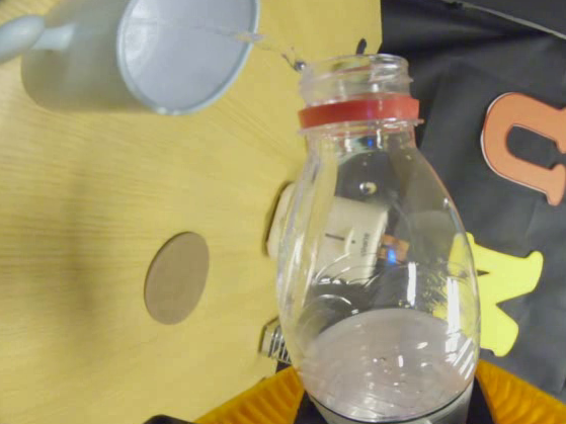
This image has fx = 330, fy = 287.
Do you think the point at (558, 308) or the point at (259, 392) is closer to the camera?
the point at (259, 392)
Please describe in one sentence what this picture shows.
A gripper holds a clear plastic bottle with a red ring around its neck above a light wooden surface, with a light grey mug, a round brown disc and a dark area bearing orange and yellow shapes also in view.
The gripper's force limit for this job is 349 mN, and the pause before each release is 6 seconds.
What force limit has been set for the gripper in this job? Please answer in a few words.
349 mN
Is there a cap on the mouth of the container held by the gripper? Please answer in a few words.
No, it is uncapped.
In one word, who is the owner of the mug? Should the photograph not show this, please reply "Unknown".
Unknown
The bottle at pixel (380, 261) vs the point at (270, 149): is the first one farther from the camera? Reply YES or NO.
NO
Distance of the round brown coaster at pixel (178, 277) from the lens in millimetres? A rough figure will do.
364 mm
